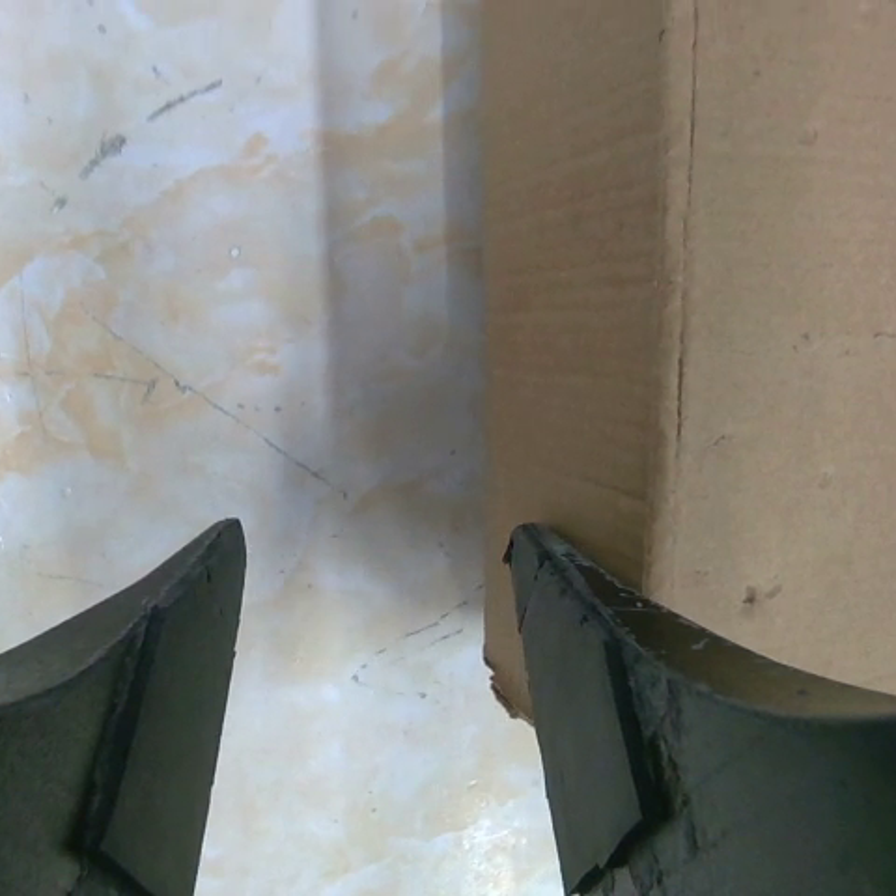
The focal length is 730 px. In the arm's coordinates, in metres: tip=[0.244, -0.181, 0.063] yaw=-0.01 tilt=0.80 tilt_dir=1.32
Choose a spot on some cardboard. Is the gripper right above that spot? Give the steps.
Cardboard: at (728, 185)
Going straight down, the gripper lands at: (347, 502)
Offset right in the picture ~ 0.052 m
Offset up in the picture ~ 0.066 m
Picture right, in the arm's axes = (cos(yaw), sin(yaw)) = (cos(-0.01), sin(-0.01)) = (1.000, -0.010)
Picture up, in the arm's axes = (-sin(yaw), cos(yaw)) = (0.010, 1.000)
Move = offset right * picture right + offset up * picture up = 0.052 * (1.000, -0.010) + 0.066 * (0.010, 1.000) = (0.053, 0.065) m
New position = tip + move = (0.244, -0.181) + (0.053, 0.065) = (0.297, -0.116) m
Distance to move = sqrt(0.053**2 + 0.065**2) = 0.084 m
Lined up (within 0.02 m)? 0.084 >= 0.02, so no
